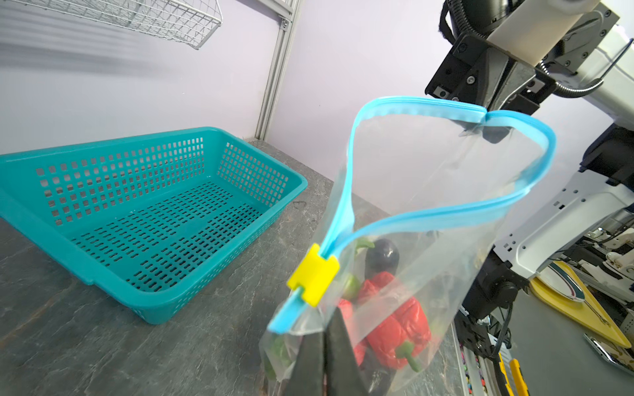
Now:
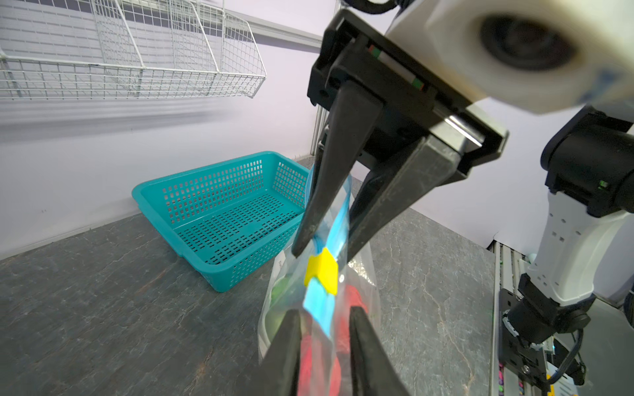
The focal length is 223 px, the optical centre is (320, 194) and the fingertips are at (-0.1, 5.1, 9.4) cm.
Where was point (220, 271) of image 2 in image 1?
[164, 303]
